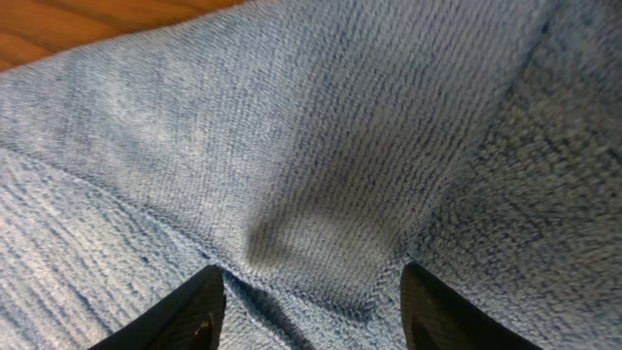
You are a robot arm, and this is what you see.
I need the distance between the fingertips and the blue cloth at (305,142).
[a] 1.8 in
[b] 3.2 in
Answer: [a]
